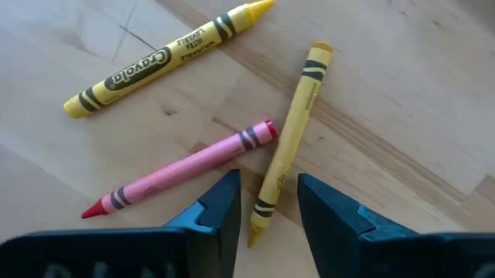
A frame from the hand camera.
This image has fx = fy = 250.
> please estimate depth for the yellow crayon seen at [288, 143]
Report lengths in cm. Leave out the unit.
10.4
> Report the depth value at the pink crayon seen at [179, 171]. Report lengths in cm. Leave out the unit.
10.3
